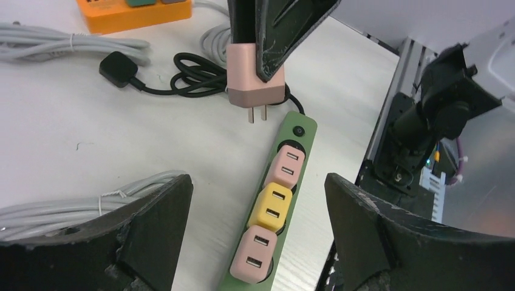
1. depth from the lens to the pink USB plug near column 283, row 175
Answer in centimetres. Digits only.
25.1
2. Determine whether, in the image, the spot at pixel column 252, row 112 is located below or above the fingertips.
Above
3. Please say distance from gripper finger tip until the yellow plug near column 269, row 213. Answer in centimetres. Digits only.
9.2
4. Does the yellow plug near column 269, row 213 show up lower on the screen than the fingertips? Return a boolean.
True
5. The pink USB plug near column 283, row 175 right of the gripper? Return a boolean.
True
